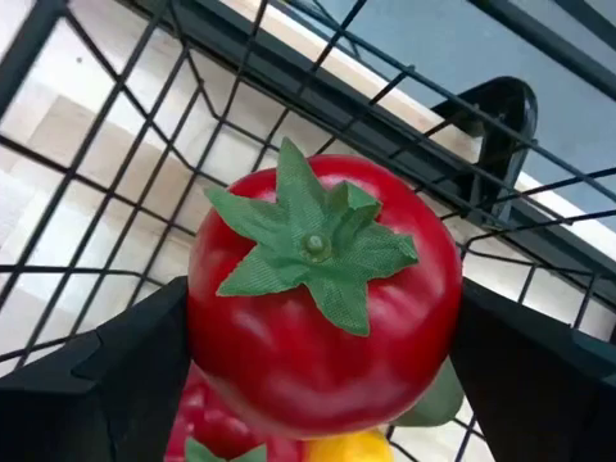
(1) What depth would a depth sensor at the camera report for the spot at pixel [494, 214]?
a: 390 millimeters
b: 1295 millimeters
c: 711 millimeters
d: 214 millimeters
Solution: d
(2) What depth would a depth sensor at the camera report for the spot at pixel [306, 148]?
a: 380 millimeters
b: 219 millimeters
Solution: b
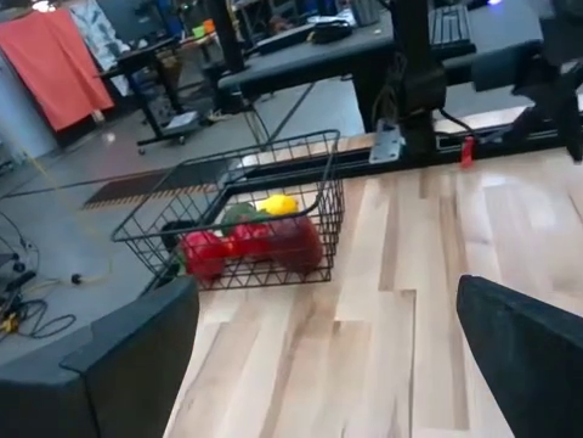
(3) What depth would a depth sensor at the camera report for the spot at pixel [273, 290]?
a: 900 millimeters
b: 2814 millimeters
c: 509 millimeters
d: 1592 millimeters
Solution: c
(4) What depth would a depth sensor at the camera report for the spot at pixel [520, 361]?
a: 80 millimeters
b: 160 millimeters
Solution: a
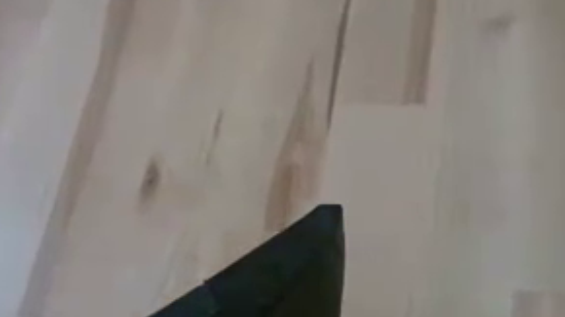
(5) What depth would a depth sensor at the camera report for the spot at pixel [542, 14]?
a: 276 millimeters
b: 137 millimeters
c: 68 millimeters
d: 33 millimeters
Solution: a
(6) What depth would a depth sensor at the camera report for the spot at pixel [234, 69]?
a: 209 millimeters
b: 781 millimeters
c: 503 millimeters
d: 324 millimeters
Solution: d
